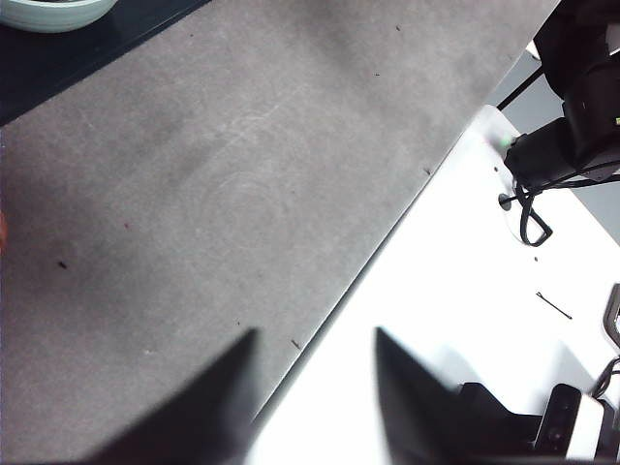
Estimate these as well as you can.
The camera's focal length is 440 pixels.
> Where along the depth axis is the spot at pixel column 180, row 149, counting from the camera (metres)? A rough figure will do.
around 0.32 m
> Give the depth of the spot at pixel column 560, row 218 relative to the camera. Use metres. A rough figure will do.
around 0.51 m
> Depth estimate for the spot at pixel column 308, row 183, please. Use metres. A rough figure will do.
around 0.36 m
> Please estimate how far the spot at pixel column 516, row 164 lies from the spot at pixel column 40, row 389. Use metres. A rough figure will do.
around 0.45 m
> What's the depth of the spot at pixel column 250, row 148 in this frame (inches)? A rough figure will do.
around 14 in
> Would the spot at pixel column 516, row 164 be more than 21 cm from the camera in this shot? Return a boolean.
true
